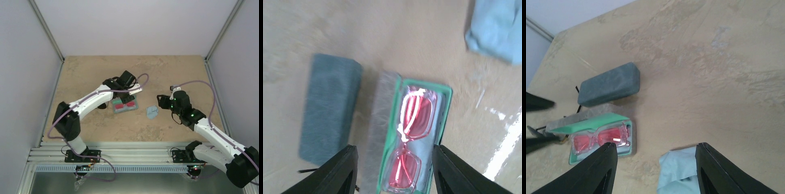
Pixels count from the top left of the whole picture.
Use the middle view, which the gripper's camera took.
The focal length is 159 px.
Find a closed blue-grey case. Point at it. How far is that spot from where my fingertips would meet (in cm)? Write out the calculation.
Where the fingertips would meet: at (395, 153), depth ≈ 9.5 cm
Closed blue-grey case: at (330, 109), depth ≈ 21.7 cm
Forward = object depth − fingertip depth = 21.7 − 9.5 = 12.2 cm
Right of the fingertips ≈ -8.8 cm
Down from the fingertips ≈ -1.8 cm
Straight-line distance = √(forward² + right² + down²) = √(12.2² + (-8.8)² + (-1.8)²) = 15.1 cm
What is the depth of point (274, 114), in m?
0.288
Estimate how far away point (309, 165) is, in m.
0.273
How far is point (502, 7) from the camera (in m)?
0.171
